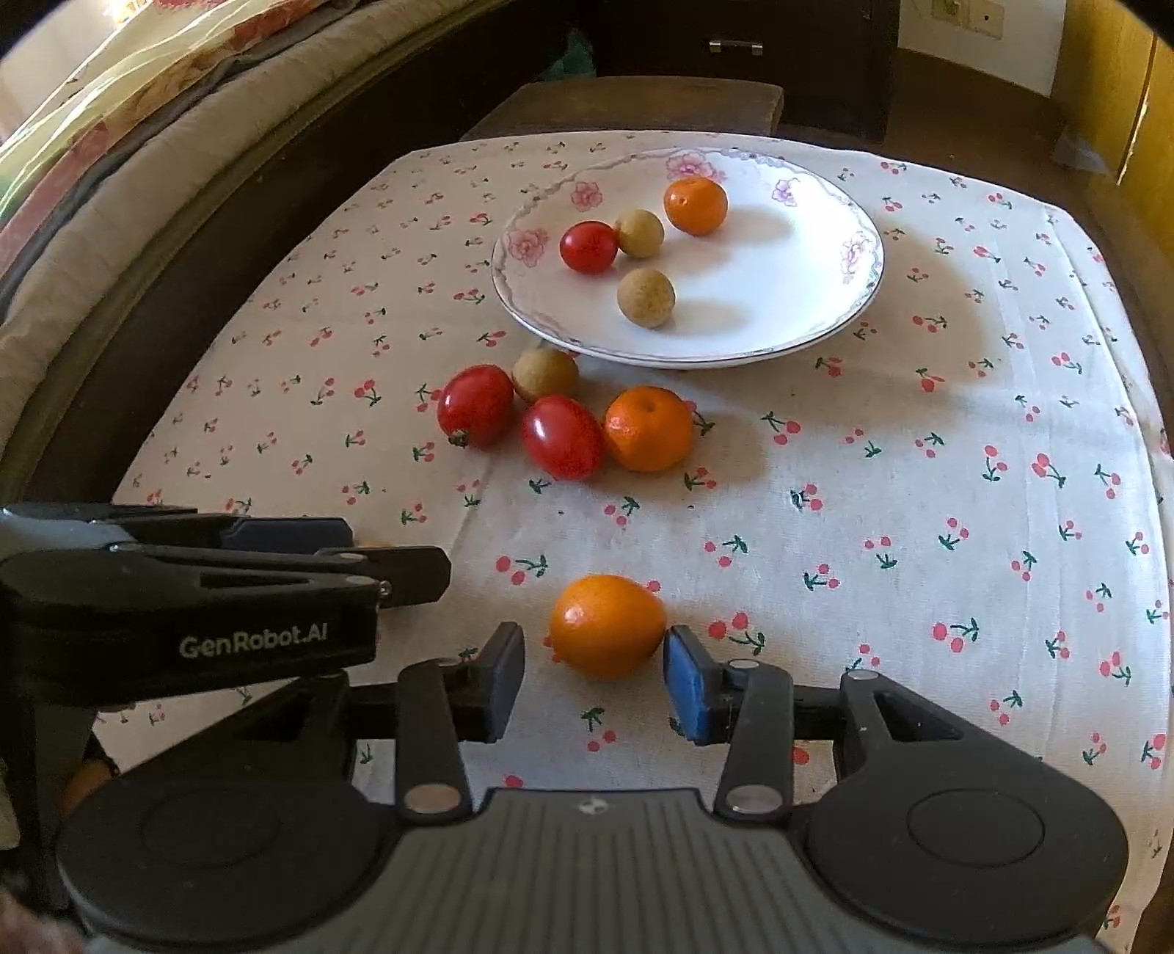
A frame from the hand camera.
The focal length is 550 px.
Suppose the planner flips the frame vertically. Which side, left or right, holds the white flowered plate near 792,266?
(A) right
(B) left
A
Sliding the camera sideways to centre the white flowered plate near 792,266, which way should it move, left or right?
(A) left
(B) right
B
